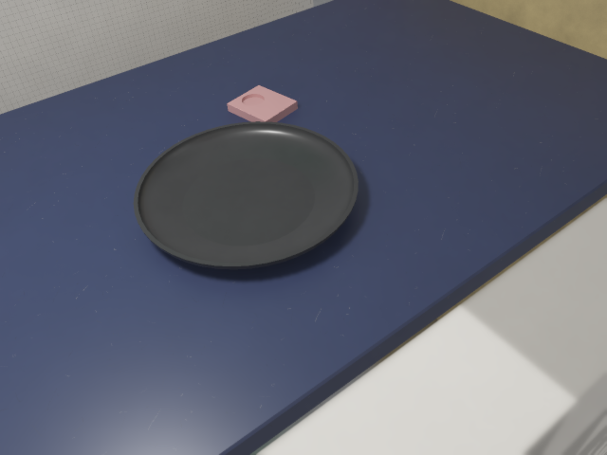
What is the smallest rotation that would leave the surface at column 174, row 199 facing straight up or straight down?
13°
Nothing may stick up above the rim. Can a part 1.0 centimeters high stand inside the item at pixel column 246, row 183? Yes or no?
yes
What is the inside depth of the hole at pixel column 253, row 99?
0.5 centimeters
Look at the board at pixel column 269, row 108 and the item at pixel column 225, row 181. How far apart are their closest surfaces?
2.2 centimeters
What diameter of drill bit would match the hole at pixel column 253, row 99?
3.0 centimeters
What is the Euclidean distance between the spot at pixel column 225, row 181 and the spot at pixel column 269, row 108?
14.3 centimeters
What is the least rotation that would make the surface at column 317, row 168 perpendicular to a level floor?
75°
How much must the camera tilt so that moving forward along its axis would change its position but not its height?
44°
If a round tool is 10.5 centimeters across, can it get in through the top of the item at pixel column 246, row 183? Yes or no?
yes
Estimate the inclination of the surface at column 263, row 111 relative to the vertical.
90°
